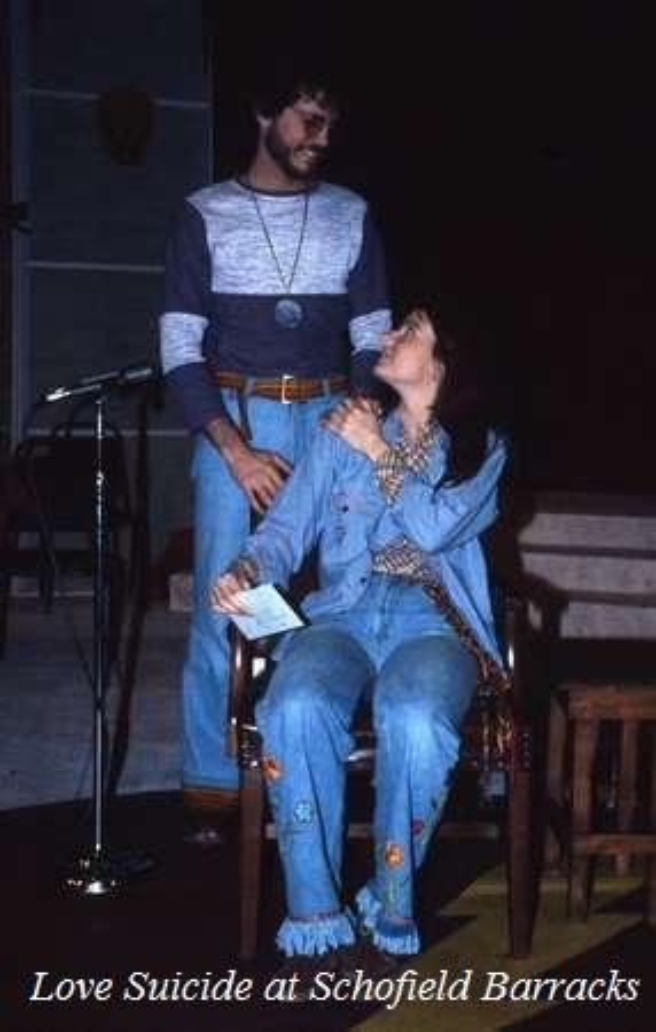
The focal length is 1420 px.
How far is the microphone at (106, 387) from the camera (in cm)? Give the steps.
Edges: (41, 401), (157, 372)
True size across the view ≈ 24.8 cm
Size in the image = √((157 − 41)² + (401 − 372)²) = 120 px
Depth = focal length × true size / size in the image = 1420 × 24.8 / 120 = 293.5 cm
